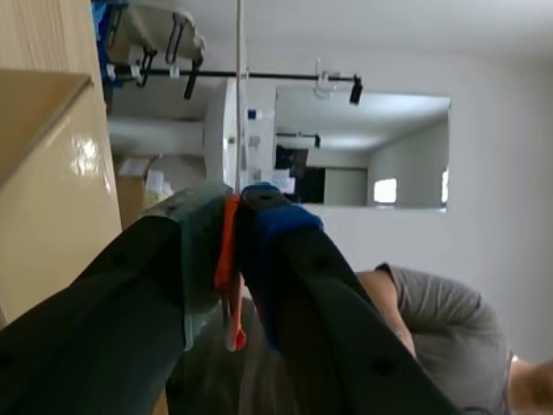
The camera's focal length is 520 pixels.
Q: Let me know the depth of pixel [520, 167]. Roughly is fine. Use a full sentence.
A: Pixel [520, 167] lies at roughly 246 centimeters from the camera.
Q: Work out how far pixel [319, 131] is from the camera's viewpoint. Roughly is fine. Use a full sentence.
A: In this image, the depth of pixel [319, 131] is roughly 300 centimeters.
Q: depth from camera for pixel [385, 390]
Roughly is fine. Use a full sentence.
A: Relative to the camera, pixel [385, 390] sits at a depth of 6 centimeters.
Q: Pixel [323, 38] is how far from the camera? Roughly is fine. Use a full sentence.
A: Seen from the camera, pixel [323, 38] lies at a depth of 235 centimeters.
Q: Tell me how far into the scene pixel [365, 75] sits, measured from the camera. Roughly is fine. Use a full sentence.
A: Measured from the camera, pixel [365, 75] is 249 centimeters away.
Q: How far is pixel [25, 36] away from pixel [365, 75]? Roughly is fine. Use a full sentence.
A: The direct distance between pixel [25, 36] and pixel [365, 75] works out to 228 centimeters.
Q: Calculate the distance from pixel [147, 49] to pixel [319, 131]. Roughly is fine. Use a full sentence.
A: Pixel [319, 131] lies at a distance from pixel [147, 49] of about 110 centimeters.
